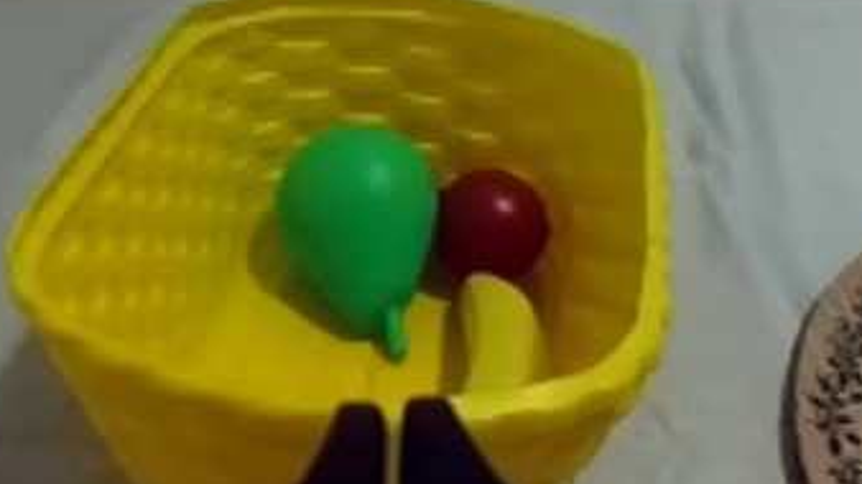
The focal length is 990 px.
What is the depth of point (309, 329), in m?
0.40
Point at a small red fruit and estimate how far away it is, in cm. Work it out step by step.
Position in the image: (490, 220)
Endpoints: (440, 220), (549, 226)
Size in the image = sqrt((549 - 440)^2 + (226 - 220)^2) = 109 px
Actual size ≈ 4.4 cm
Depth = focal length * actual size / size in the image = 990 * 4.4 / 109 = 40.0 cm
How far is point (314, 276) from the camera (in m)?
0.38
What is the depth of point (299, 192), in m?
0.38
